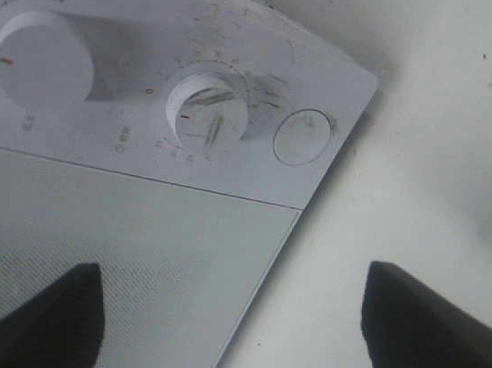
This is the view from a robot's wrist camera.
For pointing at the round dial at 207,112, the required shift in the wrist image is up.
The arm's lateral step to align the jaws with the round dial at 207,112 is 0.9 cm left.
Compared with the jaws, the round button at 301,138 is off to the right.
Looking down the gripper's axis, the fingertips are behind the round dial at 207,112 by 10.0 cm.
